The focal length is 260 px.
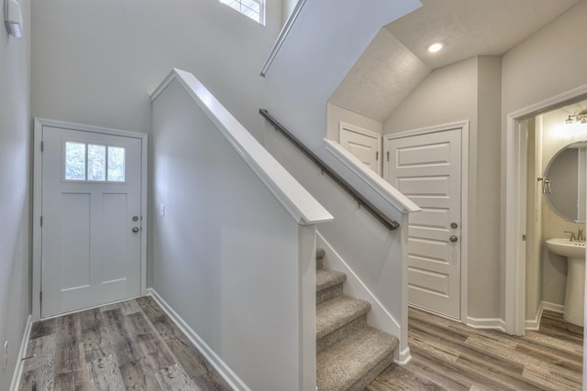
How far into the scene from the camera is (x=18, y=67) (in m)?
1.76

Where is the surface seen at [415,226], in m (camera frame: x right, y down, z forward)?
(1.37, 0.35, 2.90)

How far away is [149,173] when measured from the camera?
10.0ft

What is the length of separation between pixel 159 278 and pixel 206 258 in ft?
4.37

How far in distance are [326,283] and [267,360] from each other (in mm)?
806

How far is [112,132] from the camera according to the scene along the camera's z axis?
9.23 ft

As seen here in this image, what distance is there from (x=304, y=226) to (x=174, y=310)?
1972mm

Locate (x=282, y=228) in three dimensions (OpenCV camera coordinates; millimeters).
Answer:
(-53, 165, 1298)

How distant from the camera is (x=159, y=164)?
2.87 m

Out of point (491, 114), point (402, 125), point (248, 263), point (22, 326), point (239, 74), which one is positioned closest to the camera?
point (248, 263)

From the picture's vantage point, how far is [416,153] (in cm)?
286

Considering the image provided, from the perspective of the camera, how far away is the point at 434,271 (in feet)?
9.05

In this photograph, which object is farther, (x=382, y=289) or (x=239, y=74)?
(x=239, y=74)

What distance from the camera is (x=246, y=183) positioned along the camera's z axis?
1534 millimetres

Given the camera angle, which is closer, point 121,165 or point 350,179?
point 350,179

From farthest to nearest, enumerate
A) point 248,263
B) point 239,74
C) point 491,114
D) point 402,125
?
point 239,74 > point 402,125 > point 491,114 > point 248,263

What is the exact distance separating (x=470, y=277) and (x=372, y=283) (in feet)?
3.74

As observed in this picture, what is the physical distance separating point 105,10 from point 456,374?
462 cm

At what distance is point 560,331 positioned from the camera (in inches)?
95.6

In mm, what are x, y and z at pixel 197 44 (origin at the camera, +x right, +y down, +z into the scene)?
(-1258, -1986, 3400)

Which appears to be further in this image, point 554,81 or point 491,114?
point 491,114

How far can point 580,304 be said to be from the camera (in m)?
2.54

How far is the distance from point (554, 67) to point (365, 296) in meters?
2.34
